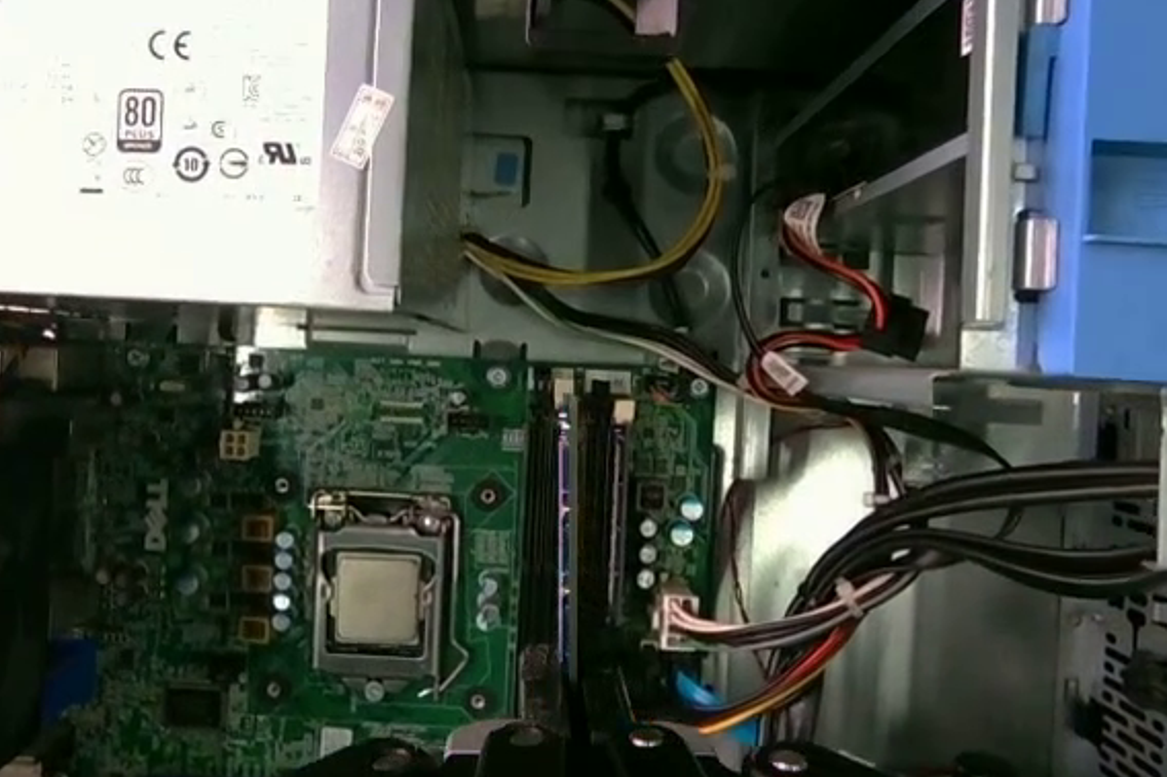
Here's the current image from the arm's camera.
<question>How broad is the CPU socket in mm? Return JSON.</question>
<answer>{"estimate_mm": 49}</answer>
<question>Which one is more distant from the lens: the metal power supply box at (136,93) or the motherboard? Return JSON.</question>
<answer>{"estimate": "motherboard"}</answer>
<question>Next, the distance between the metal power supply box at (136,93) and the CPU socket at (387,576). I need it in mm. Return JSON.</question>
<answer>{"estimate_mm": 188}</answer>
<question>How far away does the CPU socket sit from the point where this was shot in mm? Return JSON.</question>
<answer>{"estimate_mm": 289}</answer>
